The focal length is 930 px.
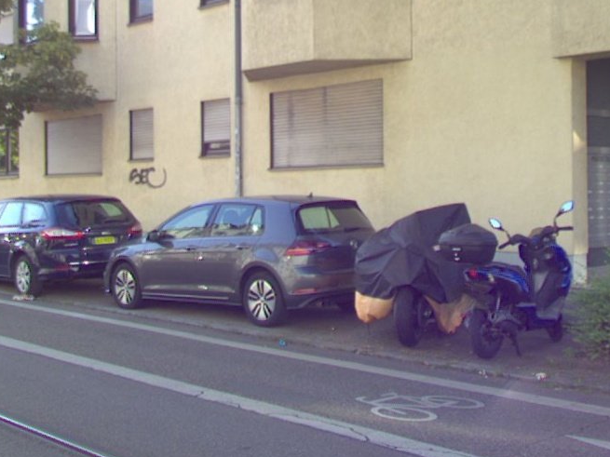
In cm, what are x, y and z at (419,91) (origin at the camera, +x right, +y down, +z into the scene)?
(163, -193, 1337)

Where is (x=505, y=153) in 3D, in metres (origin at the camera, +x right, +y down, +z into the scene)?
(2.63, -0.98, 12.39)

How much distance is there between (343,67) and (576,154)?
4.00 meters

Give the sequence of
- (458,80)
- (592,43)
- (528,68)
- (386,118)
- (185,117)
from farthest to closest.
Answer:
(185,117) > (386,118) > (458,80) > (528,68) > (592,43)

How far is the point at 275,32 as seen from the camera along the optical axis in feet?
46.0

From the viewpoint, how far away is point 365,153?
1422 centimetres

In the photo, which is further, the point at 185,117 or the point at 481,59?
the point at 185,117

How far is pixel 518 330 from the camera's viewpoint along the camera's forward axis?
8.06 metres

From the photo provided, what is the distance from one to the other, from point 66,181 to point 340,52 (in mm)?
9478

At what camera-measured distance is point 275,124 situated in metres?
15.7

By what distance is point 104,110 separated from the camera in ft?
63.9

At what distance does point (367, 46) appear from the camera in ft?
44.0

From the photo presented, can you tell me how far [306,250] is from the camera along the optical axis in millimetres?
10275

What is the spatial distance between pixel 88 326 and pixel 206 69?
24.0ft

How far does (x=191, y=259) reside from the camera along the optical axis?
37.2ft

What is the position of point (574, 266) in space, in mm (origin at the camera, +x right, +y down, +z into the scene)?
(2560, 343, 9039)

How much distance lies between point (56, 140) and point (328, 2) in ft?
32.3

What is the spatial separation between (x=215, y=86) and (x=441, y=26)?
16.7 ft

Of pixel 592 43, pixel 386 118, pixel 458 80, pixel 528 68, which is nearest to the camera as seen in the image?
pixel 592 43

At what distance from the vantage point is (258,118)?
52.1ft

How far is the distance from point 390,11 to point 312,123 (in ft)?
7.98

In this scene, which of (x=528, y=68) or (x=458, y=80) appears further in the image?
(x=458, y=80)

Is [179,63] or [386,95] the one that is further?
[179,63]
